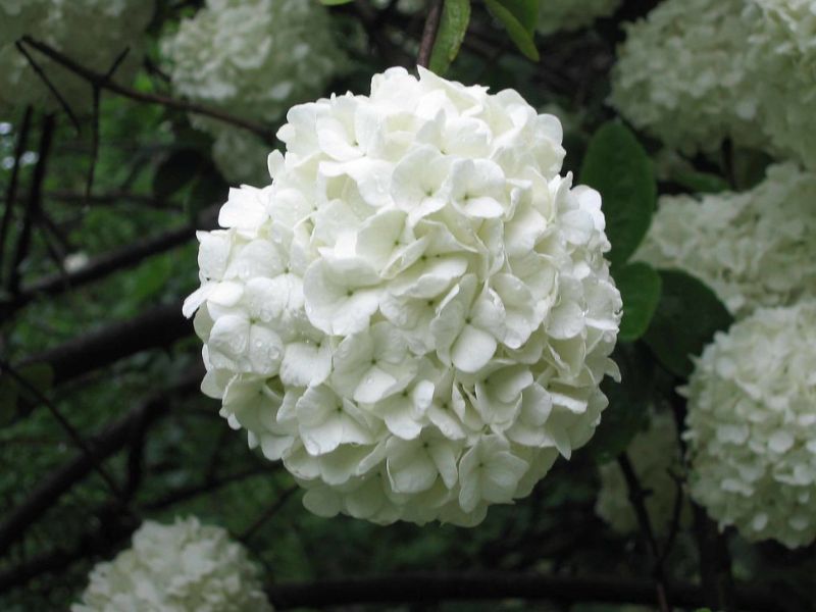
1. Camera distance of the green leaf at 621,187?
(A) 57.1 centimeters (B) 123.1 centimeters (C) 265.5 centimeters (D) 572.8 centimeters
A
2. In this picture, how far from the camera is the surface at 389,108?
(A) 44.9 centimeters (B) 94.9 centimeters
A
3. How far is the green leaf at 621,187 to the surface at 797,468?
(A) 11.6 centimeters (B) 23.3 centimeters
A
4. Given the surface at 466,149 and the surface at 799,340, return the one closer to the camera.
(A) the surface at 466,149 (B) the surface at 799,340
A
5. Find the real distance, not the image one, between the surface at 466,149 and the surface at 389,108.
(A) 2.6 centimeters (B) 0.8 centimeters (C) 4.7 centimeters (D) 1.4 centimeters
A
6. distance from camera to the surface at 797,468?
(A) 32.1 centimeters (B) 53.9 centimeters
B
